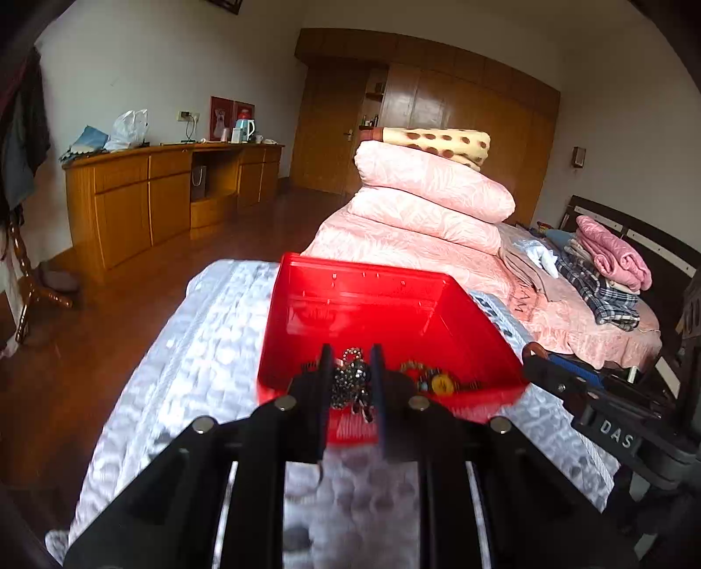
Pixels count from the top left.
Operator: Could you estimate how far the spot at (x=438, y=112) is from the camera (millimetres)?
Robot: Approximately 2742mm.
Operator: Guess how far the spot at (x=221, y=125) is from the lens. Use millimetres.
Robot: Approximately 2062mm.
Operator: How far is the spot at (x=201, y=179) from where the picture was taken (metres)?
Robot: Approximately 1.623m.
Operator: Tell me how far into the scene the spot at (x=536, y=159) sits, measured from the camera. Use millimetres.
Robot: Approximately 2662mm.
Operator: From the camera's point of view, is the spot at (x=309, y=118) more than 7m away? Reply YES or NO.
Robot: NO.
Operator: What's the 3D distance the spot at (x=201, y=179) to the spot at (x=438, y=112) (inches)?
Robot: Approximately 111.6in.
